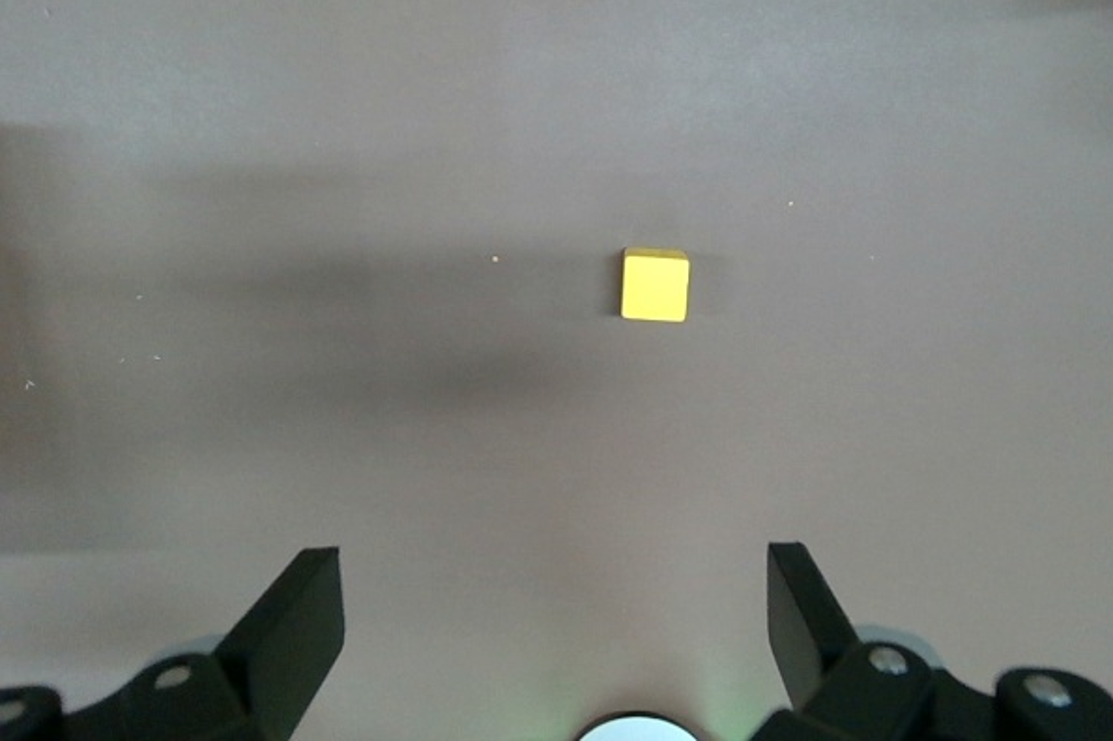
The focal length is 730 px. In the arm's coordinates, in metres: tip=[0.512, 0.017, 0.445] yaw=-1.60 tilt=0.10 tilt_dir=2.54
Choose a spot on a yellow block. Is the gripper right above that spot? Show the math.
Yellow block: at (655, 274)
Where the gripper would land: (612, 261)
Gap right in the image ≈ 0.035 m
Gap up in the image ≈ -0.004 m
Image right, in the arm's axes = (cos(yaw), sin(yaw)) = (cos(-1.60), sin(-1.60)) = (-0.029, -1.000)
Image up, in the arm's axes = (-sin(yaw), cos(yaw)) = (1.000, -0.029)
Move = gap right * image right + gap up * image up = 0.035 * (-0.029, -1.000) + (-0.004) * (1.000, -0.029) = (-0.005, -0.035) m
Target = tip + move = (0.512, 0.017) + (-0.005, -0.035) = (0.507, -0.018) m
Length of the move = sqrt((-0.005)^2 + (-0.035)^2) = 0.035 m
Lined up (within 0.02 m)? 0.035 >= 0.02, so no
